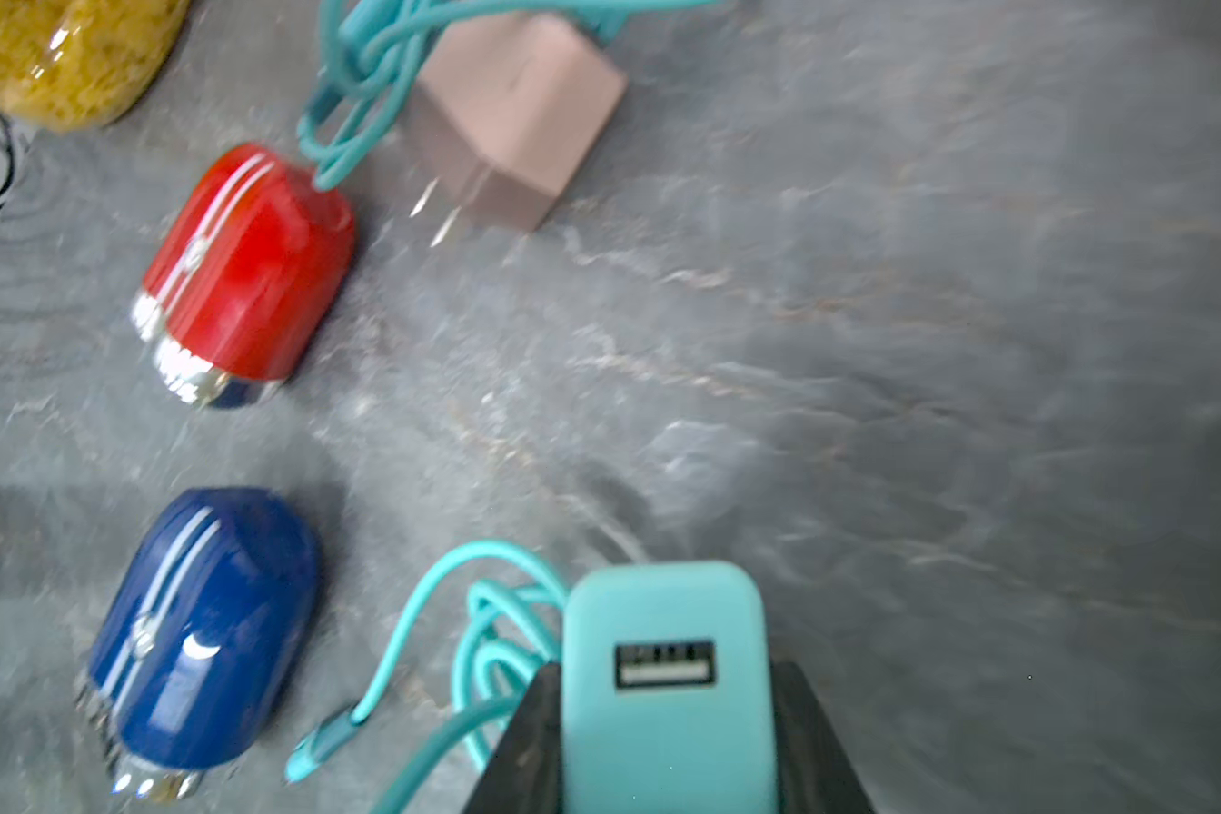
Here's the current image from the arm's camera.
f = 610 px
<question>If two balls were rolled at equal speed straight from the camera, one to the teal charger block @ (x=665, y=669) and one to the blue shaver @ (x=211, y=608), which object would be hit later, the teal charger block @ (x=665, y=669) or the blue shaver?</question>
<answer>The blue shaver</answer>
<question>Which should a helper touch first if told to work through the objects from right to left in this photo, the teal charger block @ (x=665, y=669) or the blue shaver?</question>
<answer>The teal charger block</answer>
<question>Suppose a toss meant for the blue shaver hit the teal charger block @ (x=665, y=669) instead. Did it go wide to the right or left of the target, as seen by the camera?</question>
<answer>Right</answer>
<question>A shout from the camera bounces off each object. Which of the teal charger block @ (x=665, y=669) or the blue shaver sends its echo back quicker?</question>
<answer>The teal charger block</answer>
